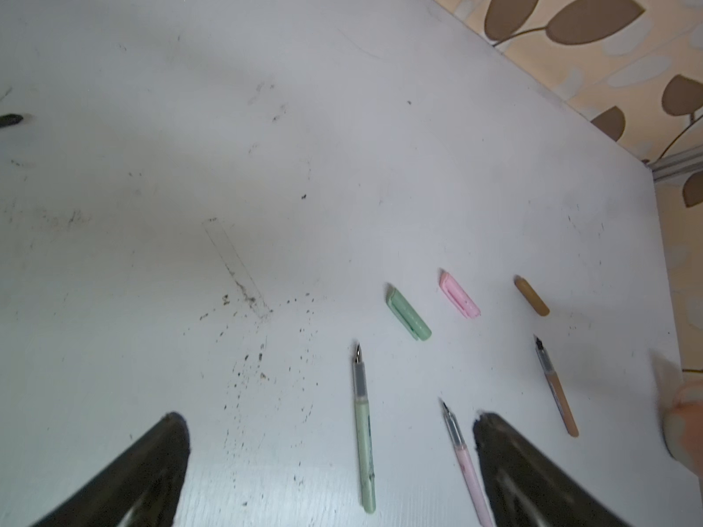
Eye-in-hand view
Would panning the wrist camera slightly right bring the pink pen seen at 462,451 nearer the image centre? Yes.
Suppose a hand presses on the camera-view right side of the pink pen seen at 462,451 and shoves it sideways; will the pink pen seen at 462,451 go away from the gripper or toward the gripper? Toward the gripper.
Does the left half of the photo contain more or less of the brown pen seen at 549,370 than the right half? Less.
